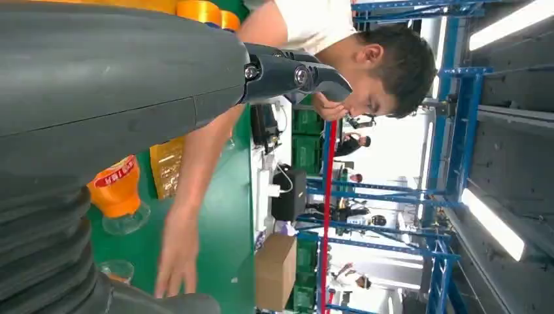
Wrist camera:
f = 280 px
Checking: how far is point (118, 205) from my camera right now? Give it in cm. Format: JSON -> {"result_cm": 36.3}
